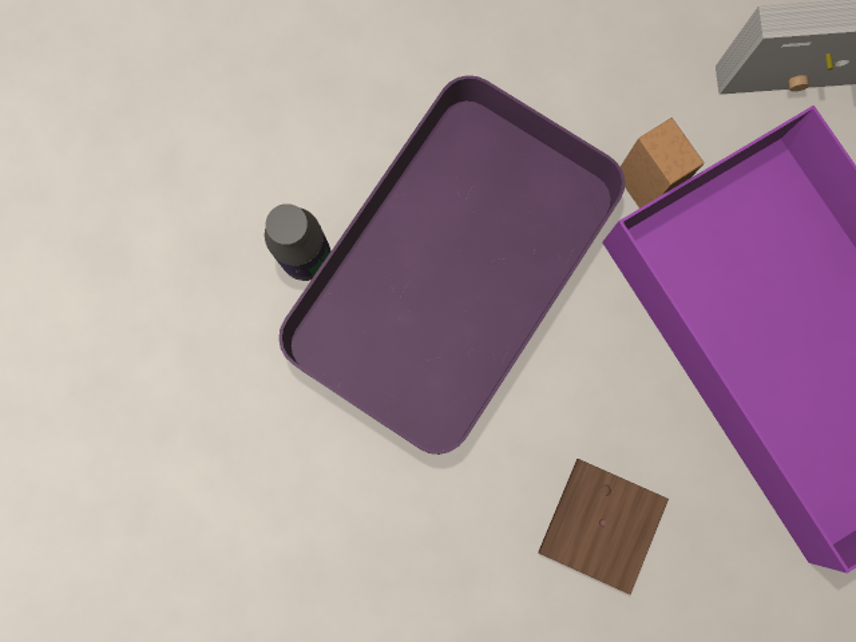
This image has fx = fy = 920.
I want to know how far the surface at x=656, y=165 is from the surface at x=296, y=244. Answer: 27.2 centimeters
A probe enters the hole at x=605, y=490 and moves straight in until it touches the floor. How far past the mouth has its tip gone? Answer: 0.6 centimeters
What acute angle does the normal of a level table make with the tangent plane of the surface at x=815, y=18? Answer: 90°
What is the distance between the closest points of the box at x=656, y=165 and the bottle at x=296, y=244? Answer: 24.6 centimeters
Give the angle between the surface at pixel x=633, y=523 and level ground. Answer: 0°
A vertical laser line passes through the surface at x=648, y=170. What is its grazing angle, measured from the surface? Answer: 0°
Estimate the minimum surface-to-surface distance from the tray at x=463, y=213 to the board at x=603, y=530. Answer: 8.4 centimeters
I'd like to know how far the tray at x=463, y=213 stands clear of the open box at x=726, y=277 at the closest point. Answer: 0.7 centimeters
